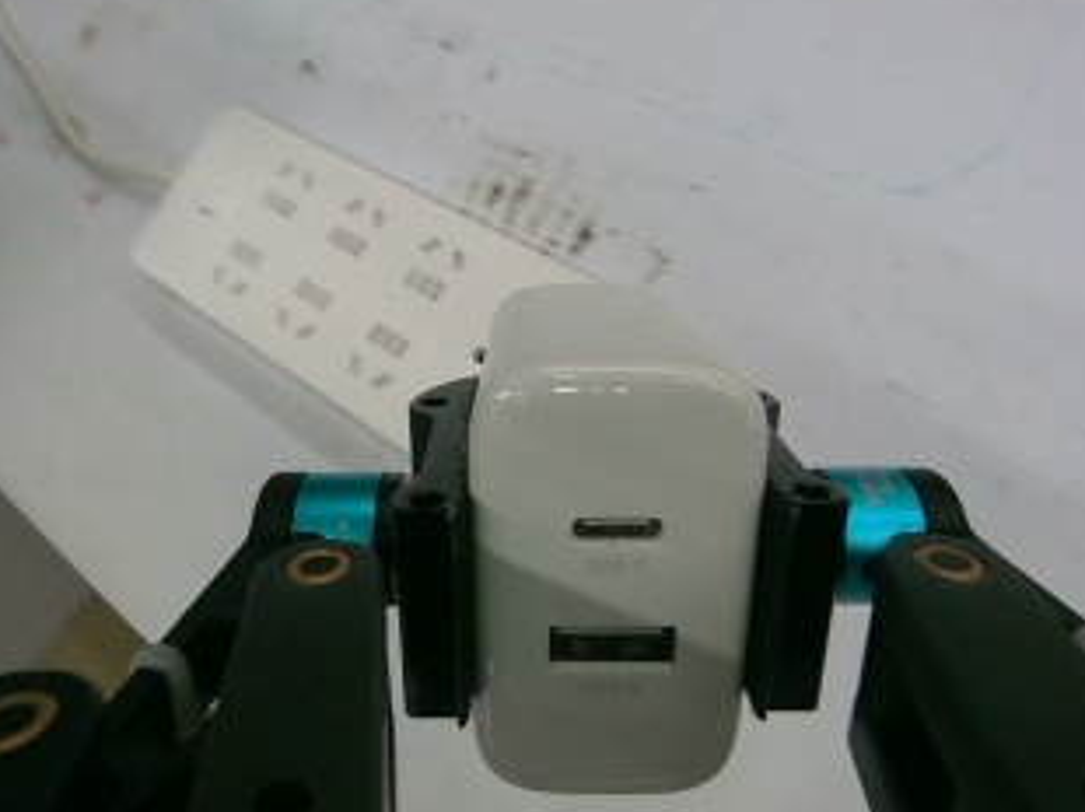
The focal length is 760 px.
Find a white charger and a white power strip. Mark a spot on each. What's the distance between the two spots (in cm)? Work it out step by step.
White charger: pixel (617, 418), depth ~ 7.8 cm
White power strip: pixel (351, 278), depth ~ 29.6 cm
Offset in the image plane ~ 8.6 cm
Depth offset = 29.6 - 7.8 = 21.8 cm
Total distance = sqrt(offset in the image plane**2 + depth offset**2) = sqrt(8.6**2 + 21.8**2) = 23.4 cm
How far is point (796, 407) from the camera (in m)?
0.256
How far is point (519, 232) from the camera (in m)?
0.309
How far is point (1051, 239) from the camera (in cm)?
24.3
